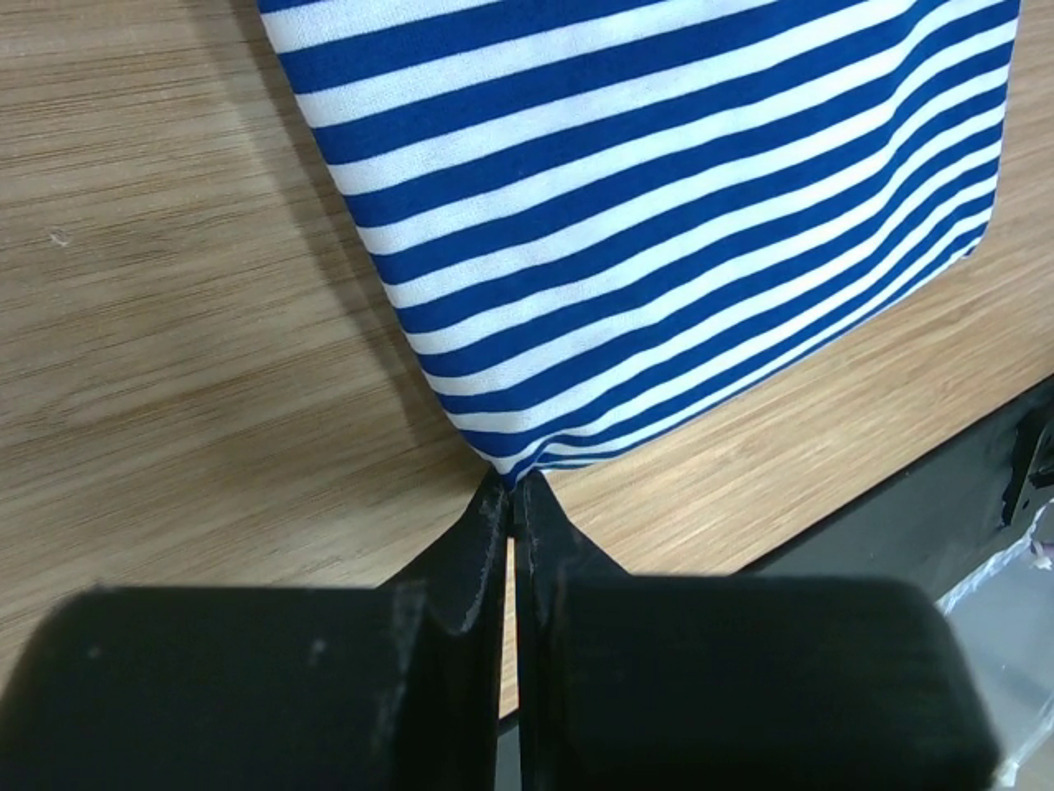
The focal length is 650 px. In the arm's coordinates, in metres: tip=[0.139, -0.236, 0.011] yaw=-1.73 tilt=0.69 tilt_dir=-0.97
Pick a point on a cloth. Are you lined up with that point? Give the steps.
Cloth: at (623, 205)
Spot straight below the gripper: (506, 472)
Offset right in the picture ≈ 0.017 m
Offset up in the picture ≈ 0.062 m
Picture right, in the arm's axes = (cos(yaw), sin(yaw)) = (cos(-1.73), sin(-1.73)) = (-0.159, -0.987)
Picture up, in the arm's axes = (-sin(yaw), cos(yaw)) = (0.987, -0.159)
Move = offset right * picture right + offset up * picture up = 0.017 * (-0.159, -0.987) + 0.062 * (0.987, -0.159) = (0.058, -0.027) m
Target = tip + move = (0.139, -0.236) + (0.058, -0.027) = (0.197, -0.263) m
Distance to move = sqrt(0.058^2 + (-0.027)^2) = 0.064 m
Lined up (within 0.02 m)? 0.064 >= 0.02, so no
